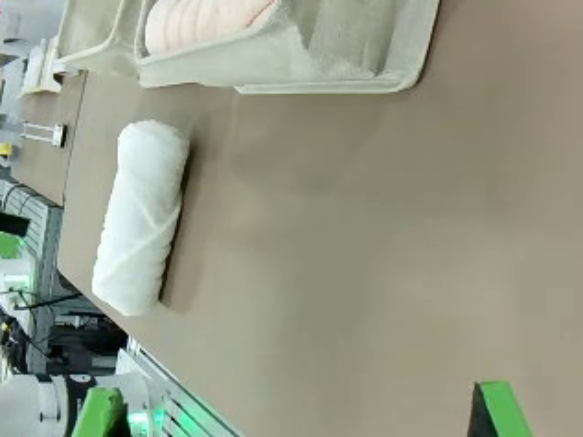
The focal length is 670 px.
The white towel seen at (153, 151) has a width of 8.0 centimetres.
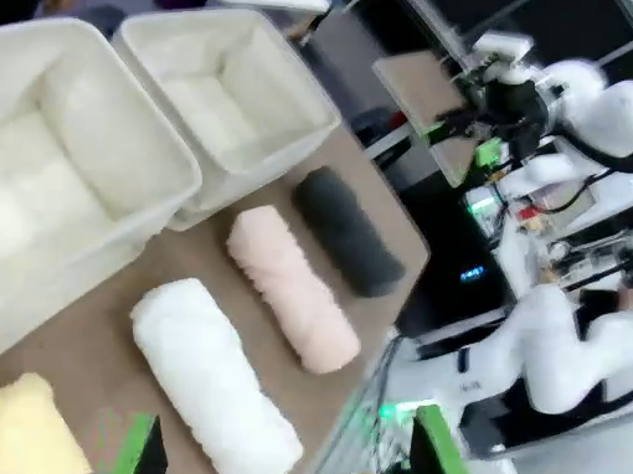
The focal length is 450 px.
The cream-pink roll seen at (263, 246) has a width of 6.5 centimetres.
